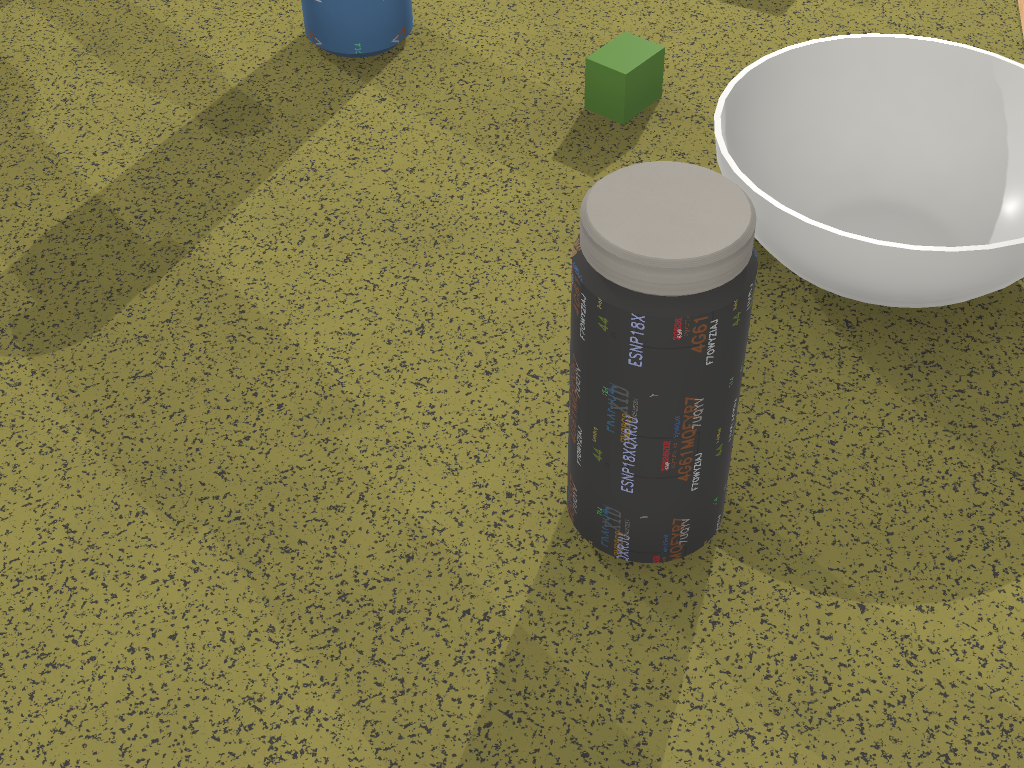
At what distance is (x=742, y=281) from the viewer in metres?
0.44

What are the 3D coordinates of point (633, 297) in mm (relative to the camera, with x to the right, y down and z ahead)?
(38, -27, 434)

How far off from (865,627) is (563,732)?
0.392 feet

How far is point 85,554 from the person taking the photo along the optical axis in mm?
531

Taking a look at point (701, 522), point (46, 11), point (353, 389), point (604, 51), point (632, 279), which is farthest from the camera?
point (46, 11)

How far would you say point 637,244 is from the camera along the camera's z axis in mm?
426

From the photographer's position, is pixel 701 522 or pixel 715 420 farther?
pixel 701 522

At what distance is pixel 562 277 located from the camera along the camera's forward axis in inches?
25.53

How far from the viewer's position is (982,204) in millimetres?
665

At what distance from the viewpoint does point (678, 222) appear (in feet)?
1.42

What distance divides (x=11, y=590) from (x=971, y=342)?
417mm

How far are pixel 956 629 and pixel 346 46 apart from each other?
1.565ft

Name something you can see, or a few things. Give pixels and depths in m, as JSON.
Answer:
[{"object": "block", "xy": [624, 77], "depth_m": 0.722}]

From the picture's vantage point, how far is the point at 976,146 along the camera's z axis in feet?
2.21

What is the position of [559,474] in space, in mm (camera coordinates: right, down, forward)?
(19, 37, 557)

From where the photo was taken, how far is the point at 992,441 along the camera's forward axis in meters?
0.57

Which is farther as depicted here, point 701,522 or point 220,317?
point 220,317

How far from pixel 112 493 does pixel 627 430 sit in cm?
21.9
